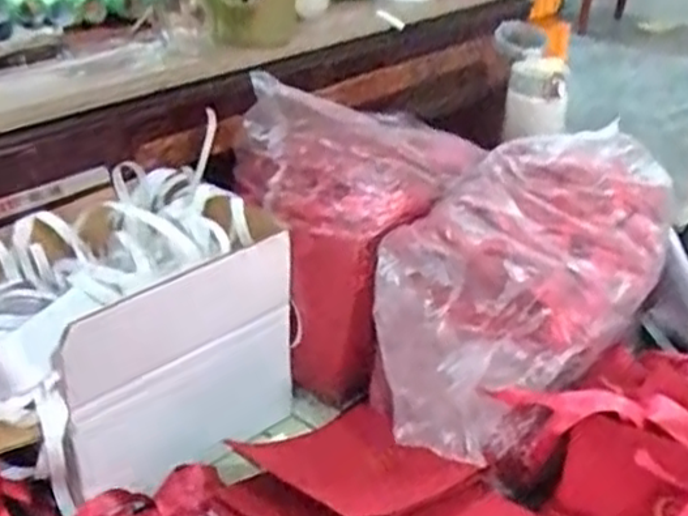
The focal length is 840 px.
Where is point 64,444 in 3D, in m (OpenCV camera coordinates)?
(-0.182, 0.121, 0.541)

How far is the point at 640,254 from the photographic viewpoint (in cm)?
62.2

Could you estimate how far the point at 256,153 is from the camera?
2.246 feet

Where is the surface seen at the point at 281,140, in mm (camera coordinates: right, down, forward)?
(-49, -92, 656)

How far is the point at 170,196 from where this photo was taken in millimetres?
654

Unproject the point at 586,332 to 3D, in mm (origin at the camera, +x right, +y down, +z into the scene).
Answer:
(158, 48, 549)

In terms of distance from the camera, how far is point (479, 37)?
94.9 cm

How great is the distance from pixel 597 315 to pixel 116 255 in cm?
33.2

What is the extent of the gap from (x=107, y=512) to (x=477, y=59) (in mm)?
646

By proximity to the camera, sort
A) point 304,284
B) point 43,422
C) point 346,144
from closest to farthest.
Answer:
point 43,422 < point 346,144 < point 304,284

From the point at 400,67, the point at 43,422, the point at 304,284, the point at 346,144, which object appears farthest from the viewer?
the point at 400,67

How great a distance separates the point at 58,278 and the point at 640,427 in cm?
39.8

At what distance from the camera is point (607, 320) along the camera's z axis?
0.561m

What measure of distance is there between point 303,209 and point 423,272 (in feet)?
0.426

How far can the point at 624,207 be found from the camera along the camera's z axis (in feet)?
2.163

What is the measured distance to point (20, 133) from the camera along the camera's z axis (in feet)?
1.920

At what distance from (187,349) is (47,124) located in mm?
191

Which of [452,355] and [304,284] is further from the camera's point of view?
[304,284]

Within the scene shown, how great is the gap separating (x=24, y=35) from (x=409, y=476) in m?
0.477

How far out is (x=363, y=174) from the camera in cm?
65.2

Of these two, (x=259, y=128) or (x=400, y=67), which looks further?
(x=400, y=67)

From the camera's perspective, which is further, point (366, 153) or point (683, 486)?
point (366, 153)

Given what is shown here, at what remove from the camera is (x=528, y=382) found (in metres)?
0.541
